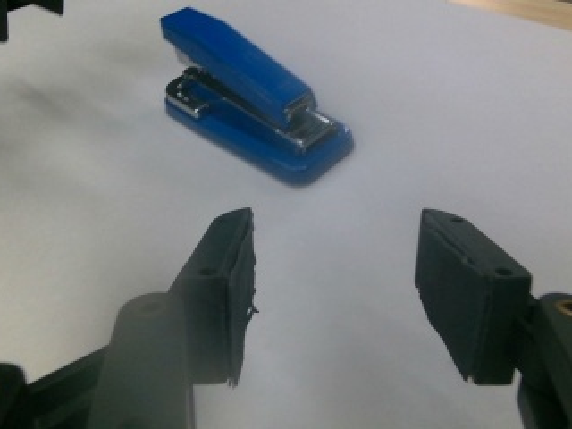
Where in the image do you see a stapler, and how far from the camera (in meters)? 254,95, 0.20 m
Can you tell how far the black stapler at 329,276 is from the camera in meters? No black stapler in view
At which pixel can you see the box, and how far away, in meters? Not in the image
